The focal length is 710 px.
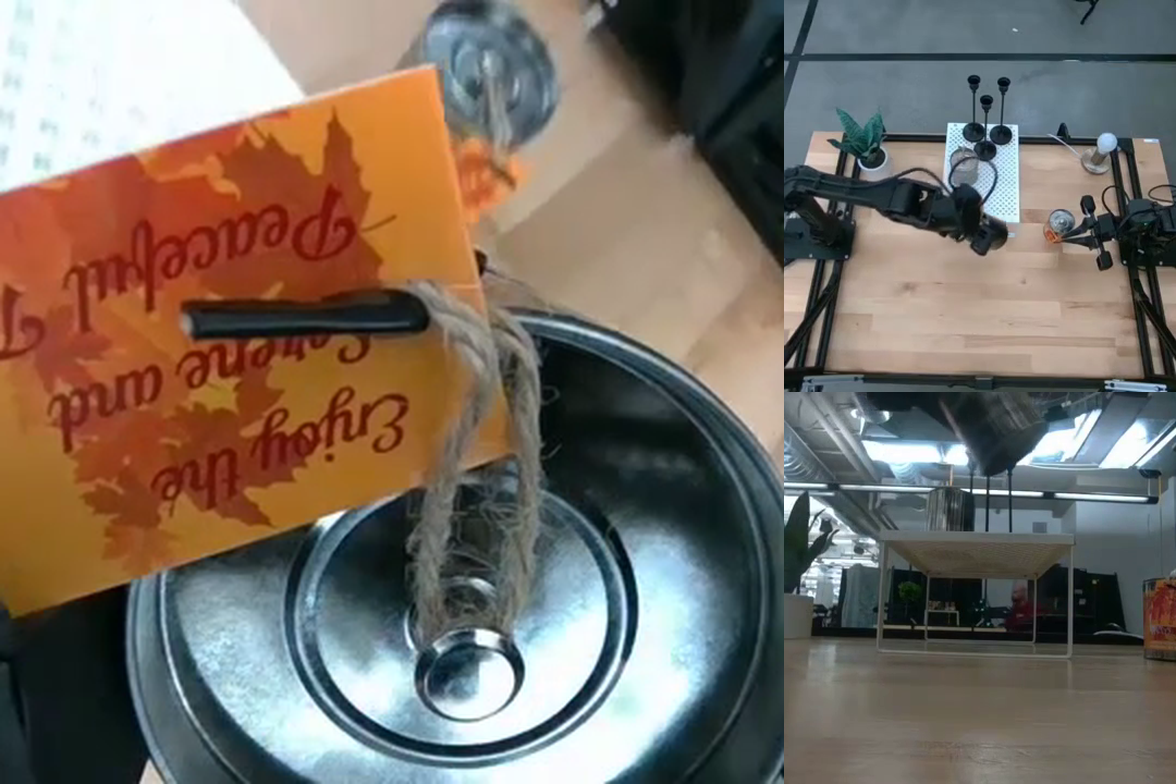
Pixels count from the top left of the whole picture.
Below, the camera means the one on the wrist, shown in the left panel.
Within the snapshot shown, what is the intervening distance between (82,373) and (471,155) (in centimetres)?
30.6

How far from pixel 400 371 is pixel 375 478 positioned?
0.012 m

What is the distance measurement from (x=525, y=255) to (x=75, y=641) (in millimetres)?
408

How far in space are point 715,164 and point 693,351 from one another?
147mm

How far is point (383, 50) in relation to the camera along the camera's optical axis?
16.89 inches

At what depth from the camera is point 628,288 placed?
473 mm

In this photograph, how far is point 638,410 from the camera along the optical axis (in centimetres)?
8.1

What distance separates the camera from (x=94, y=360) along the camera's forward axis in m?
0.062

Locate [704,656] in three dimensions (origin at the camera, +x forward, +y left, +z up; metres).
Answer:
(0.087, -0.039, -0.033)

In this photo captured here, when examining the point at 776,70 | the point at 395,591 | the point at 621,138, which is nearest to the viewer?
the point at 395,591

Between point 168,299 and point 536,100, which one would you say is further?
point 536,100

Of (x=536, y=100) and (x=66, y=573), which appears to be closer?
(x=66, y=573)

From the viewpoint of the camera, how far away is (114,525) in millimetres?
68

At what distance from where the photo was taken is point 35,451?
64 millimetres

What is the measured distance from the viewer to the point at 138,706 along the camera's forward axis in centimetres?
7.9

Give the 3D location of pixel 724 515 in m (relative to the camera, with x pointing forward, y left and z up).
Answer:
(0.085, -0.040, -0.015)

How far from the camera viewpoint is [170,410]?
65 mm
